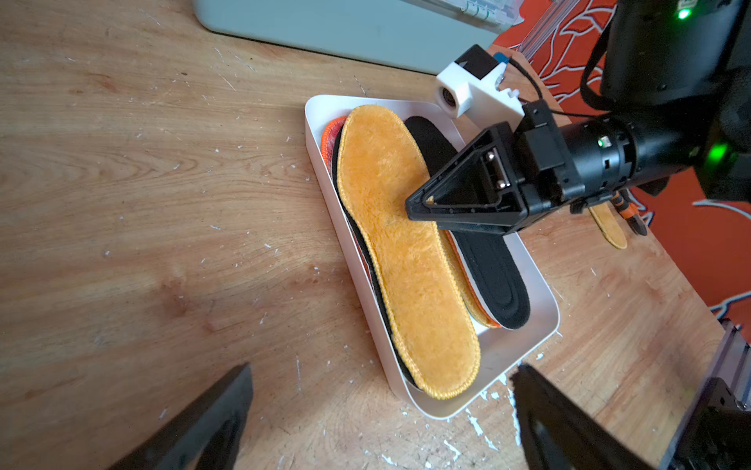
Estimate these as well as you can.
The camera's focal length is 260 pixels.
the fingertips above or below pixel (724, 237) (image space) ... below
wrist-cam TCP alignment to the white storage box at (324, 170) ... 5 cm left, 3 cm up
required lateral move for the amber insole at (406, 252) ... right
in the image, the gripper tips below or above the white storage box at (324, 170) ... below
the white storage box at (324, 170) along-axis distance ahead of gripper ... 15 cm
